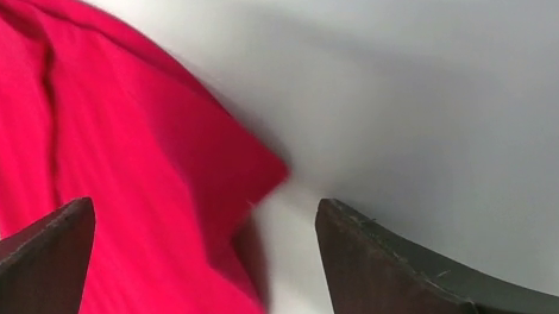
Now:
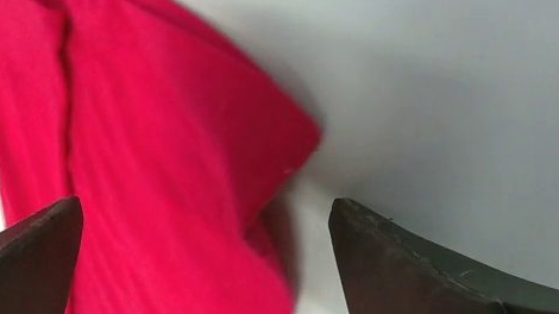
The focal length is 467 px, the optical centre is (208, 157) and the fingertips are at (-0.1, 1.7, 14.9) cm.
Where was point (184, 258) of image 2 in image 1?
[166, 276]
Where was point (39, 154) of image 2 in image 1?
[28, 173]
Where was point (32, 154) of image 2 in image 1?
[21, 173]
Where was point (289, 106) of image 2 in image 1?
[254, 143]
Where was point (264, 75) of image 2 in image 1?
[229, 115]
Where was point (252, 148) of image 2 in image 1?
[220, 181]
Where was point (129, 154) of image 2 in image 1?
[111, 176]
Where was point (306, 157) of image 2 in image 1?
[271, 190]
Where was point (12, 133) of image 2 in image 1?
[1, 153]
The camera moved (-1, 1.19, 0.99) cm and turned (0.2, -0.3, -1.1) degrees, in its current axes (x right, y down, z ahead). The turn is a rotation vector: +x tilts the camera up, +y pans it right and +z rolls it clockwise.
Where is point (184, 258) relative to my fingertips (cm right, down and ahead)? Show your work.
Match in image 1: (166, 276)
Lens distortion: small
Corrected for the turn = (166, 276) rotated by (-0.2, 0.3, 1.1) degrees = (166, 277)
Disparity in y = 277 - 258 = 19 px
Pixels from centre = 277 - 157 = 120 px
Depth = (focal length * move down - pixels from centre * move ahead) / disparity = (467 * 1.19 - 120 * 0.99) / 19 = (555.73 - 118.8) / 19 = 436.93 / 19 = 23.0 cm
Right of the camera = (x - centre x) * depth / focal length = (184 - 208) * 23.0 / 467 = -1.2 cm
Down from the camera = (y - centre y) * depth / focal length = (258 - 157) * 23.0 / 467 = 5.0 cm
From the fingertips = (right, down, depth) - fingertips = (-1.2, 5.0, 23.0) - (-0.1, 1.7, 14.9) = (-1.1, 3.3, 8.1) cm
Would closing now pinch that exact spot? no
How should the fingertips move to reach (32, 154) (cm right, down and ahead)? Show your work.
Match in image 1: (21, 173)
Lens distortion: small
Corrected for the turn = (21, 173) rotated by (-0.2, 0.3, 1.1) degrees = (24, 171)
Disparity in y = 171 - 154 = 17 px
Pixels from centre = 171 - 157 = 14 px
Depth = (focal length * move down - pixels from centre * move ahead) / disparity = (467 * 1.19 - 14 * 0.99) / 17 = (555.73 - 13.86) / 17 = 541.87 / 17 = 31.9 cm
Right of the camera = (x - centre x) * depth / focal length = (32 - 208) * 31.9 / 467 = -12.0 cm
Down from the camera = (y - centre y) * depth / focal length = (154 - 157) * 31.9 / 467 = -0.2 cm
From the fingertips = (right, down, depth) - fingertips = (-12.0, -0.2, 31.9) - (-0.1, 1.7, 14.9) = (-11.9, -1.9, 17.0) cm
Would closing now pinch that exact spot? no
